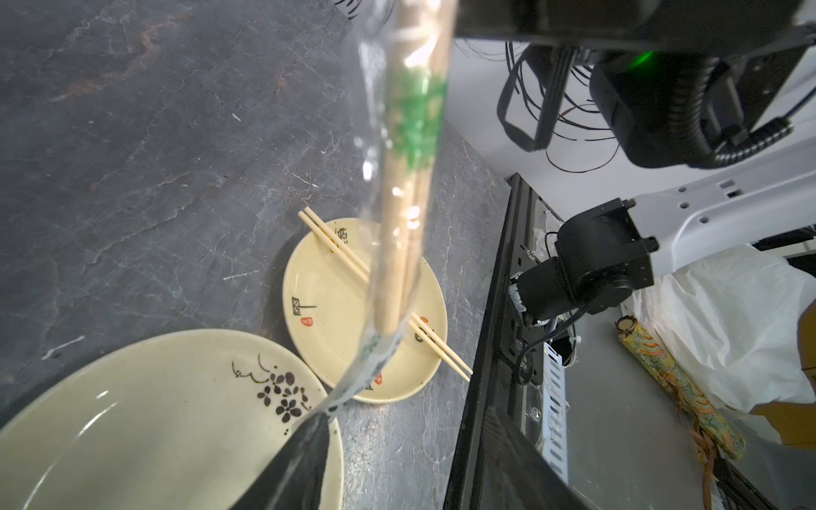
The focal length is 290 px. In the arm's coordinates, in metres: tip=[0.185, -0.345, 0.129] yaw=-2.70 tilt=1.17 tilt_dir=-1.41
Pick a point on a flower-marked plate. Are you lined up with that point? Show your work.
Flower-marked plate: pixel (132, 420)
Where the gripper would land, going straight down: (297, 444)
Gap right in the image ≈ -0.085 m
Gap up in the image ≈ 0.007 m
Image right, in the arm's axes = (cos(yaw), sin(yaw)) = (cos(-2.70), sin(-2.70)) = (-0.904, -0.427)
Image up, in the arm's axes = (-sin(yaw), cos(yaw)) = (0.427, -0.904)
Move = gap right * image right + gap up * image up = -0.085 * (-0.904, -0.427) + 0.007 * (0.427, -0.904) = (0.080, 0.030) m
New position = tip + move = (0.185, -0.345) + (0.080, 0.030) = (0.265, -0.315) m
Length of the move = sqrt(0.080^2 + 0.030^2) = 0.085 m
Lined up (within 0.02 m)? 0.085 >= 0.02, so no
